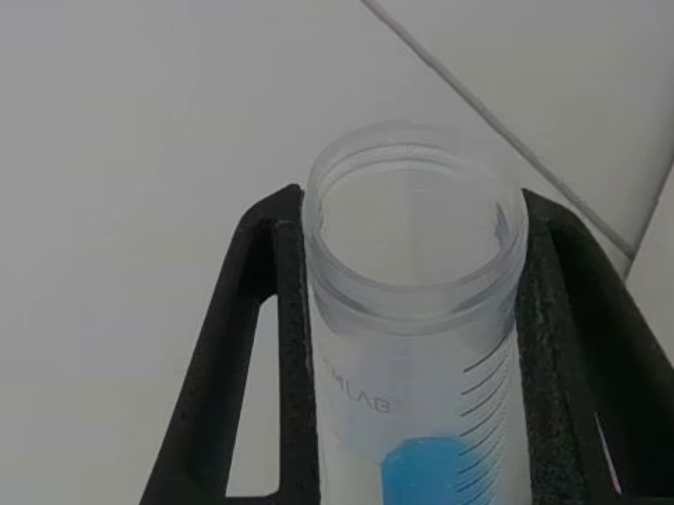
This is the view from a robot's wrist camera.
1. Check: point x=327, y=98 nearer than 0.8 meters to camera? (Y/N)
Y.
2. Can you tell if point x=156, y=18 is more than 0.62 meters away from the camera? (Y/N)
N.
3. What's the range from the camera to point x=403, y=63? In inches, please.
Approximately 16.6 inches.
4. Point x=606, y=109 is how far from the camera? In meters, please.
Approximately 0.503 meters.
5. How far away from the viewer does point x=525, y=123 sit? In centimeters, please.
Approximately 46.7 centimeters.
